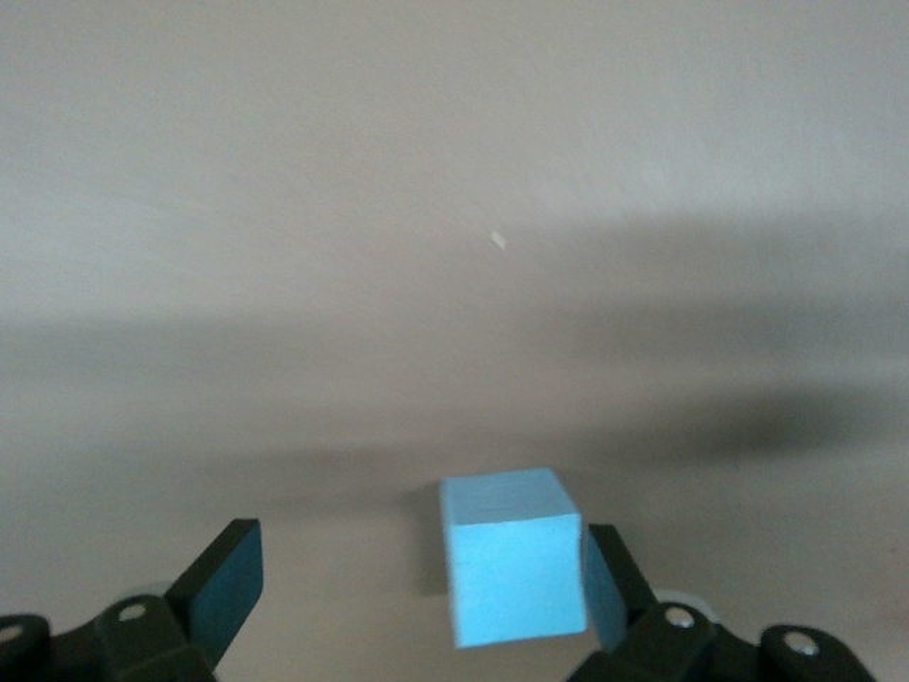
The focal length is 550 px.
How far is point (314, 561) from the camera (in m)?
0.288
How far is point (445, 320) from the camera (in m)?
0.278
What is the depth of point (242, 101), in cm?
25.8
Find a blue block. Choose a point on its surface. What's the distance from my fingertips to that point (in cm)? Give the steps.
Where the fingertips would meet: at (424, 555), depth ≈ 16.4 cm
Blue block: at (512, 559), depth ≈ 23.3 cm
Forward = object depth − fingertip depth = 23.3 − 16.4 = 6.9 cm
Right of the fingertips ≈ 3.3 cm
Down from the fingertips ≈ 2.8 cm
Straight-line distance = √(forward² + right² + down²) = √(6.9² + 3.3² + 2.8²) = 8.1 cm
